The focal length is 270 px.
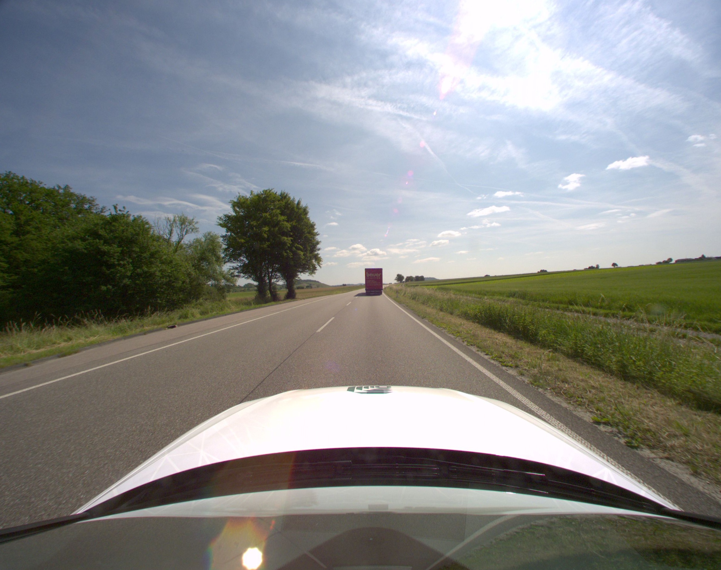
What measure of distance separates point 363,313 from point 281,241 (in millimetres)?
17455

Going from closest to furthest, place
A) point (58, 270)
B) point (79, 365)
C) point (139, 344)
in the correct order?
point (79, 365), point (139, 344), point (58, 270)

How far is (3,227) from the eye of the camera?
91.1 feet

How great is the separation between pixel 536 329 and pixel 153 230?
3715 cm

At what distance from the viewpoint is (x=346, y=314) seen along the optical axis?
14.0 m

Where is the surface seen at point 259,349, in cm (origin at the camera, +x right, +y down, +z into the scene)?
(-261, 161, 663)

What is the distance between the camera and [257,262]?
29.4m

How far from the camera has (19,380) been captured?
4902 mm

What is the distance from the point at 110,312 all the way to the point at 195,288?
14.1 meters

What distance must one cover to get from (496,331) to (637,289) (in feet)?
46.6

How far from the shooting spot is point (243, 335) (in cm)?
880

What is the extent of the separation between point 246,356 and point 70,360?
453cm

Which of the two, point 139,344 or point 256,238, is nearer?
point 139,344

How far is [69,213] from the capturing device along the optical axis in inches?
1684

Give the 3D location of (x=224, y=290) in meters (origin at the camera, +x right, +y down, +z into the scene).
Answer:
(-21.36, 1.06, 40.94)

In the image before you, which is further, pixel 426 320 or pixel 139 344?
pixel 426 320

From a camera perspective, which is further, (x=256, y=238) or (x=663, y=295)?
(x=256, y=238)

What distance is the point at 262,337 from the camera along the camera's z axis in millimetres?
8394

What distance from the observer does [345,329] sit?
9.37 metres

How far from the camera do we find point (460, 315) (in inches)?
495

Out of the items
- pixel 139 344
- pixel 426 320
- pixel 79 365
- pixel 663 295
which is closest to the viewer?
pixel 79 365

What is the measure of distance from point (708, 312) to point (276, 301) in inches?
1229

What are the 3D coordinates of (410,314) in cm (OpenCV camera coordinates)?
(234, 158, 1392)
